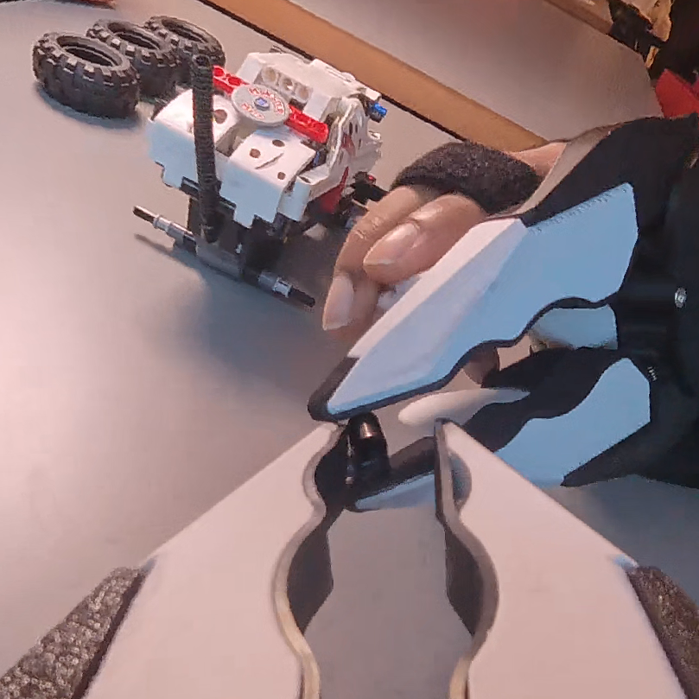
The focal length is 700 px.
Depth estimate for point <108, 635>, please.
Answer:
3.2 in.
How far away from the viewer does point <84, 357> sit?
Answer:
11.0 in.
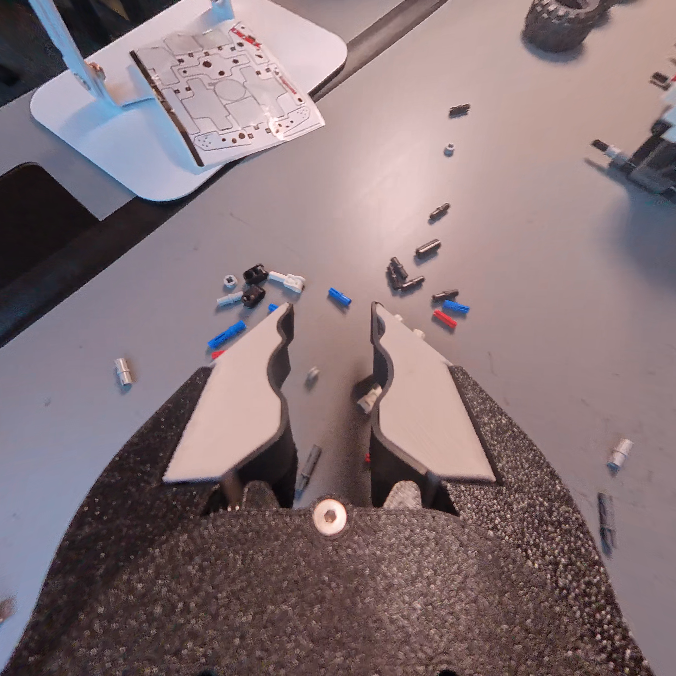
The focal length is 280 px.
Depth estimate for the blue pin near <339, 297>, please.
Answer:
6.9 in.
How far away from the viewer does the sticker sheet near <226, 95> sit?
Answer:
8.6 in.
